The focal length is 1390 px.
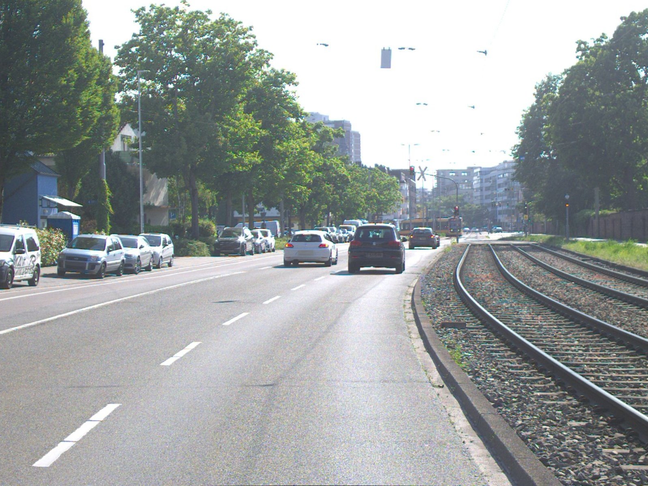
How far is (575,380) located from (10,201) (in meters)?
46.1

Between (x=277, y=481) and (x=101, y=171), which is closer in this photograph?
(x=277, y=481)

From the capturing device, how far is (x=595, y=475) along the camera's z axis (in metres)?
8.36

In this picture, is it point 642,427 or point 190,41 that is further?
point 190,41

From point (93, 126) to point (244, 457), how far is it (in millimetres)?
48581

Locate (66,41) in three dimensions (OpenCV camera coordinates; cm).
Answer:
(-1004, -781, 5408)

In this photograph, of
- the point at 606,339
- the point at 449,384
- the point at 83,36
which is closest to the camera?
the point at 449,384

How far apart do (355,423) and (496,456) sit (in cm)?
157

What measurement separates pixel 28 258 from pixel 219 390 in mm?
29223

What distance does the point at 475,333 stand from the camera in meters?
19.4

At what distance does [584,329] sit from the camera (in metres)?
20.9

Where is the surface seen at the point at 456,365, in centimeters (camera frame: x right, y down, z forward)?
(137, 126, 1440)

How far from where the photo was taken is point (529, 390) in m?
12.6

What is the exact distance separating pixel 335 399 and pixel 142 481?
13.3ft

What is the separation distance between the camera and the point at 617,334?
1926cm

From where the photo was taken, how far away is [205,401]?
11.9m

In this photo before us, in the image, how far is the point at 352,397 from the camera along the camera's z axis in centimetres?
1217

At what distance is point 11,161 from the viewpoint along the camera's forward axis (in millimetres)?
56216

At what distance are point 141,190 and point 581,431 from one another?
2682 inches

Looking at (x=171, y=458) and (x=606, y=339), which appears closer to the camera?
(x=171, y=458)

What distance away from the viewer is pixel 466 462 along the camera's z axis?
8866 millimetres

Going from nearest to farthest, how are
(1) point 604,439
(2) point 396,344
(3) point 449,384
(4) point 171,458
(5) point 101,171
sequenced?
1. (4) point 171,458
2. (1) point 604,439
3. (3) point 449,384
4. (2) point 396,344
5. (5) point 101,171

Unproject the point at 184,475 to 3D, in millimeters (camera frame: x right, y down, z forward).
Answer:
(-841, 1393, 8374)
